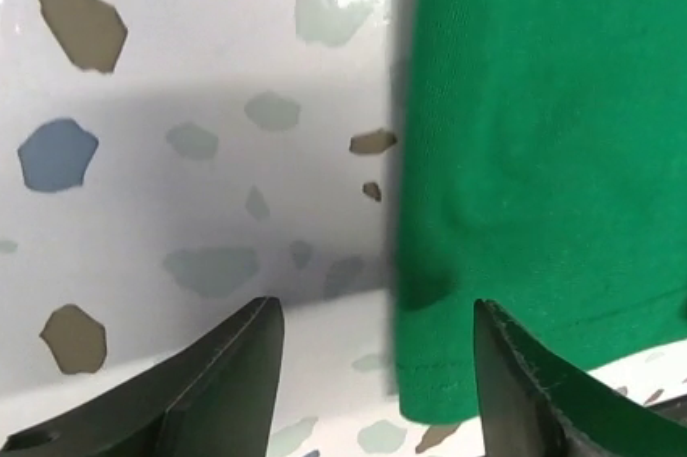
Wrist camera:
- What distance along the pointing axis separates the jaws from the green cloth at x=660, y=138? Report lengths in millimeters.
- 38 millimeters
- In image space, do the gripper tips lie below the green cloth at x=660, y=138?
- yes
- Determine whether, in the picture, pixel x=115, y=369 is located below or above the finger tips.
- below
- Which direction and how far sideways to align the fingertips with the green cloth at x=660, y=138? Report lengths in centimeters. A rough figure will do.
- 7 centimeters to the right
